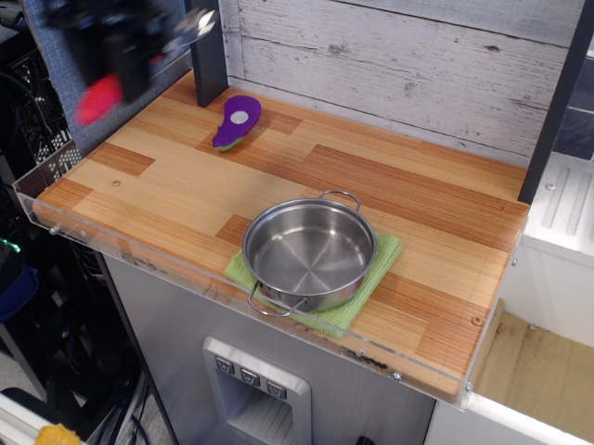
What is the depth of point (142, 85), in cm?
38.2
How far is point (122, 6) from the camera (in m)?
0.34
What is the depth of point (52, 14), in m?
0.37
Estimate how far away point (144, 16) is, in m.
0.33
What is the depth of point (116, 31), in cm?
35.2
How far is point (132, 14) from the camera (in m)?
0.33
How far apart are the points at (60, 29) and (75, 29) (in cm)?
1.0
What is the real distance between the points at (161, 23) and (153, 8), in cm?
1.1
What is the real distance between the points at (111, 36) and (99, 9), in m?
0.02
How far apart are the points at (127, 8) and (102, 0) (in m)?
0.01
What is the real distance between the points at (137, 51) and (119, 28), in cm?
2.0
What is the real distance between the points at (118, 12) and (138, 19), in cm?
1.3
